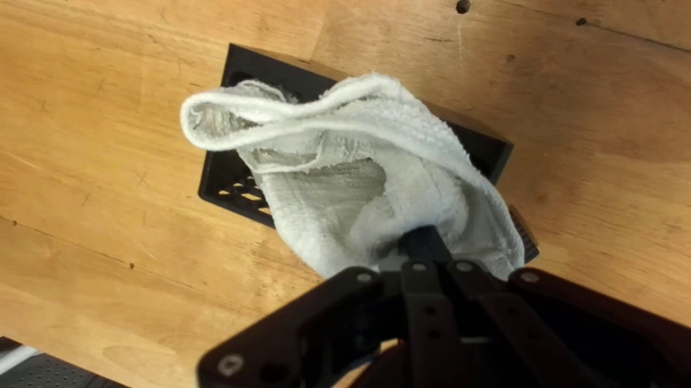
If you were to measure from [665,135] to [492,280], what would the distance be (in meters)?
0.240

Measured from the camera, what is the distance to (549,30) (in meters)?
0.268

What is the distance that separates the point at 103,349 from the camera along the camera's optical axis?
1.404ft

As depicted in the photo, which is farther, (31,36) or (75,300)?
(75,300)

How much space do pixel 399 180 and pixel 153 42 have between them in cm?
27.1

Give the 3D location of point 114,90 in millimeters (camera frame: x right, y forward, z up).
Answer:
(-202, 344, 92)

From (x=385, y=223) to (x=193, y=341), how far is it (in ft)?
1.067

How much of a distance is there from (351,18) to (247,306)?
10.59 inches

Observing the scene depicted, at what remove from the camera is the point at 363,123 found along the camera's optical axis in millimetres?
159

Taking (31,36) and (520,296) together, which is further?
(31,36)

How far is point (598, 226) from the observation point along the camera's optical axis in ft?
0.967

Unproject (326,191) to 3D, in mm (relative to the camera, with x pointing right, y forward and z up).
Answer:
(-9, 178, 2)

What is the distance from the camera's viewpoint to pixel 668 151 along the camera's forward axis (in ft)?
0.896

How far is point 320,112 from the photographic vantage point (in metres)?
0.164

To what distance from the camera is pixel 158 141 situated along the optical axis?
349 mm

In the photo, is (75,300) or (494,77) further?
(75,300)

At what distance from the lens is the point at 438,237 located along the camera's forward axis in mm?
153

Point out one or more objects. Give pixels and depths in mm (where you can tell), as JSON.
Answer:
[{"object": "box", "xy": [222, 166]}, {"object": "cloth", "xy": [323, 188], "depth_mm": 179}]
